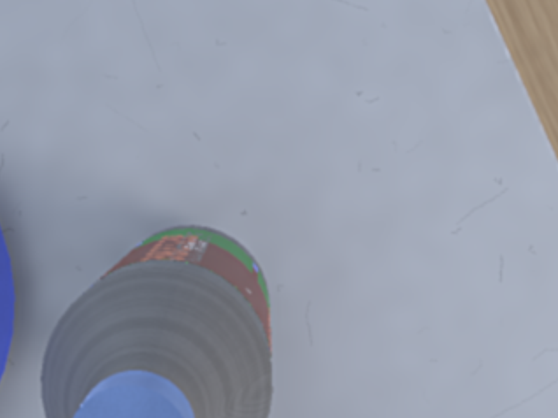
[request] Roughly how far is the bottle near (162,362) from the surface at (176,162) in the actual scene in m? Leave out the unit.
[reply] 0.16
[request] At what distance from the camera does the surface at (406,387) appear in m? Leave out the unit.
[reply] 0.40
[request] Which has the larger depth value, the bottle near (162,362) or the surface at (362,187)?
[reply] surface at (362,187)
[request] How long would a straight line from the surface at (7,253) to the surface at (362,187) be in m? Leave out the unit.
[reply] 0.15
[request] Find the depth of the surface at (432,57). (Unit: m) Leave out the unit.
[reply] 0.39
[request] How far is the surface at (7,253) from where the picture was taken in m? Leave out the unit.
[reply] 0.37
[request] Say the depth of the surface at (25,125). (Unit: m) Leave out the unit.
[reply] 0.39
